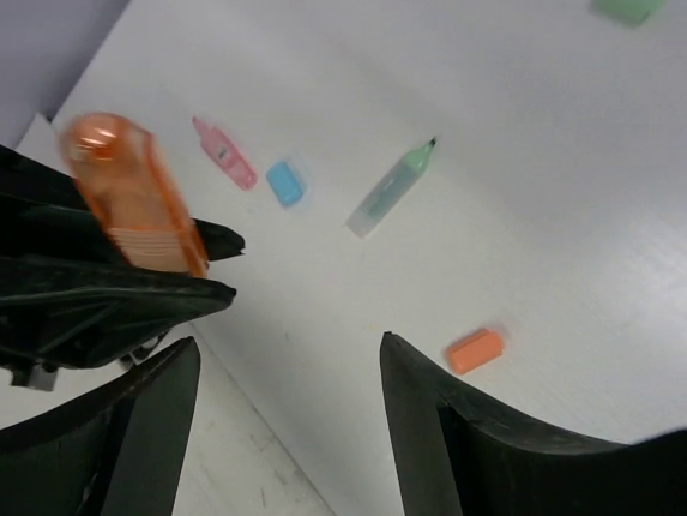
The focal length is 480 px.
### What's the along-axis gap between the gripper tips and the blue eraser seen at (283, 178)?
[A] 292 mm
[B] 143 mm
A

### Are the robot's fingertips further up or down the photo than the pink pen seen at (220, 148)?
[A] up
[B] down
B

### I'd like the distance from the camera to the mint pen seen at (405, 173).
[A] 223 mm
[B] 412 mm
B

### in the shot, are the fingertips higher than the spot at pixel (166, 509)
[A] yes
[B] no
A

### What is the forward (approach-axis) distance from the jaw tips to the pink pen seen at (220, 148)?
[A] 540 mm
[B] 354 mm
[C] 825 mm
B

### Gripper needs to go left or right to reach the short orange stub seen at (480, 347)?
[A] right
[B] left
A

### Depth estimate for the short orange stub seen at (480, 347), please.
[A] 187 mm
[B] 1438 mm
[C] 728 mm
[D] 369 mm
D

